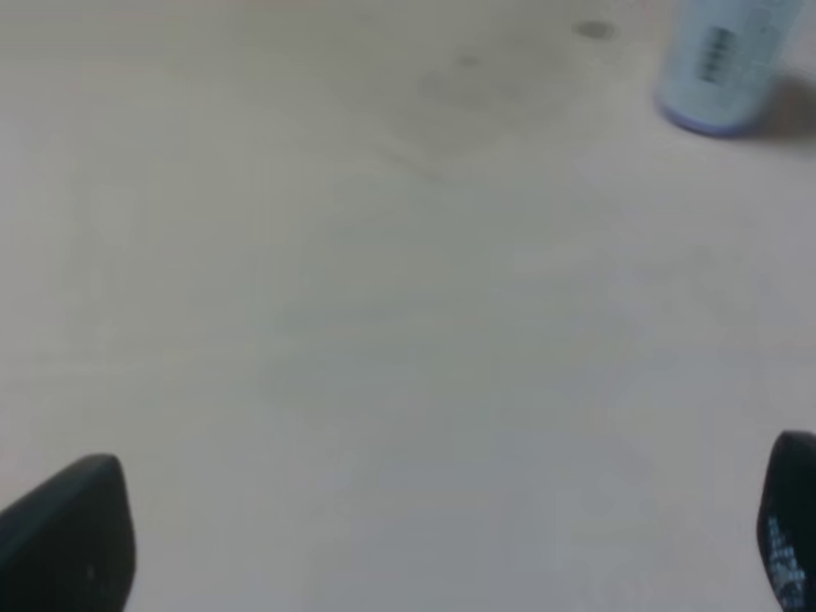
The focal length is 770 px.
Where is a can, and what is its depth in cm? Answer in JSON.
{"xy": [721, 65], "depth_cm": 43.5}
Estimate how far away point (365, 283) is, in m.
0.402
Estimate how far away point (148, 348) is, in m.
0.376
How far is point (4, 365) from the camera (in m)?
0.368
